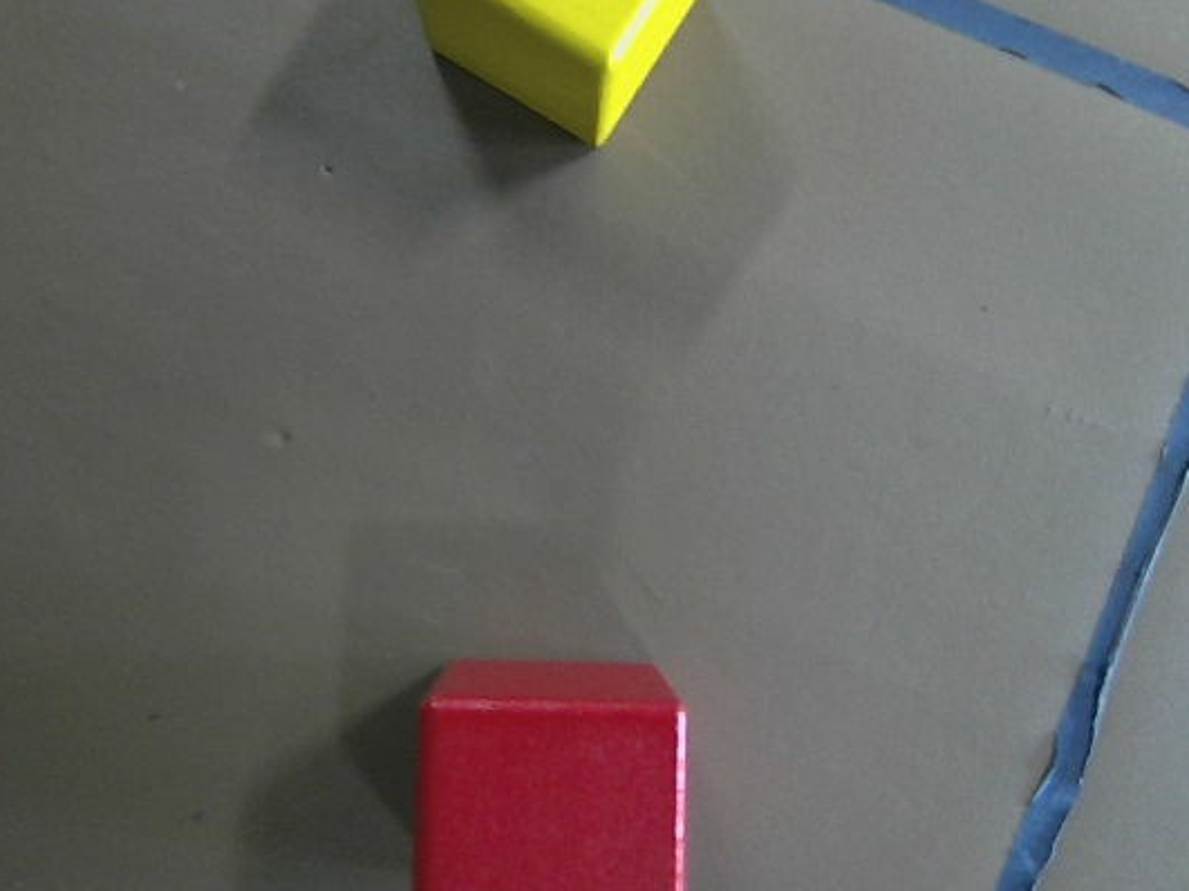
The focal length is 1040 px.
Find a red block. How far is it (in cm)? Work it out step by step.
Pixel: (554, 760)
Endpoints: (420, 802), (684, 805)
Apparent span = sqrt((684 - 420)^2 + (805 - 802)^2) = 264 px
Actual span ≈ 4.6 cm
Distance = focal length * actual span / apparent span = 1040 * 4.6 / 264 = 18.1 cm
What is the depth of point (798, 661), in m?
0.233
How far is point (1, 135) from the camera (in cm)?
24.5
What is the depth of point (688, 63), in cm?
24.6
